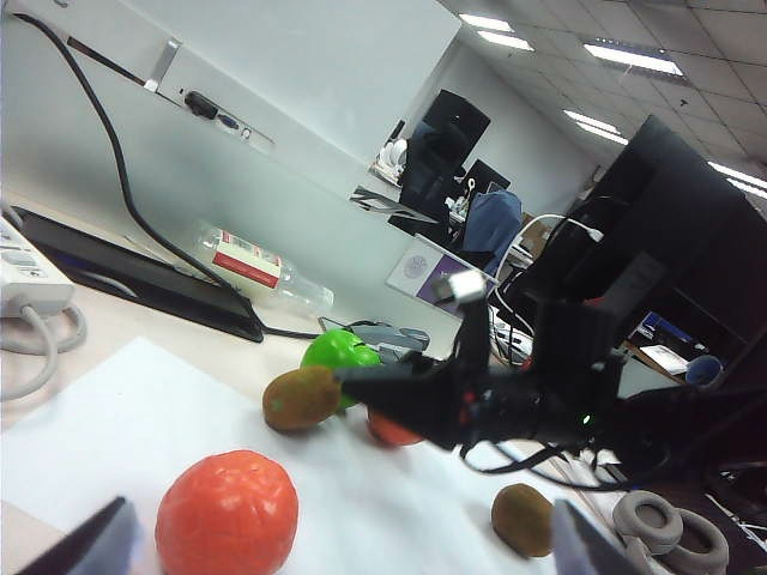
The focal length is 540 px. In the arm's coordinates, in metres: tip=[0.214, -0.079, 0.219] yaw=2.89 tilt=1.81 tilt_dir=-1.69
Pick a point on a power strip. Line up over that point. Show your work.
Power strip: at (32, 282)
Where the gripper would land: below the picture
Gap right in the picture ≈ -0.203 m
Gap up in the picture ≈ 0.294 m
Picture right, in the arm's axes = (cos(yaw), sin(yaw)) = (cos(2.89), sin(2.89)) = (-0.969, 0.249)
Picture up, in the arm's axes = (-sin(yaw), cos(yaw)) = (-0.249, -0.969)
Move = gap right · picture right + gap up · picture up = -0.203 · (-0.969, 0.249) + 0.294 · (-0.249, -0.969) = (0.124, -0.335) m
Goal = tip + move = (0.214, -0.079) + (0.124, -0.335) = (0.338, -0.414) m
Distance to move = √(0.124² + (-0.335)²) = 0.357 m
Lined up already (within 0.02 m)? 0.357 ≥ 0.02, so no
